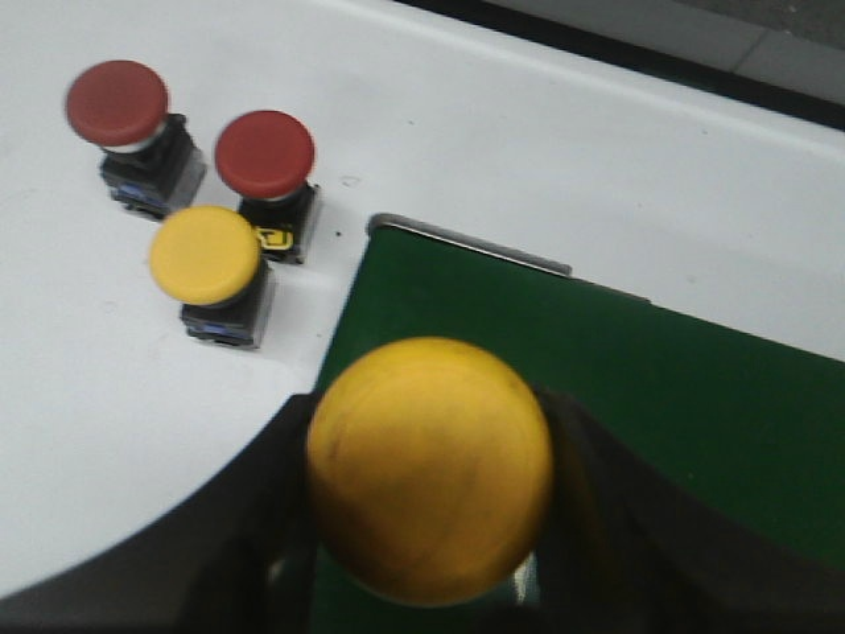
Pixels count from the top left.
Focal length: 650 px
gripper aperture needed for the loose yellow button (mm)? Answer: 37 millimeters
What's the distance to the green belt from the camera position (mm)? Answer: 239 millimeters
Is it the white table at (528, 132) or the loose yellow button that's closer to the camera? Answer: the loose yellow button
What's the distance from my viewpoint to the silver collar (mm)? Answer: 262 millimeters
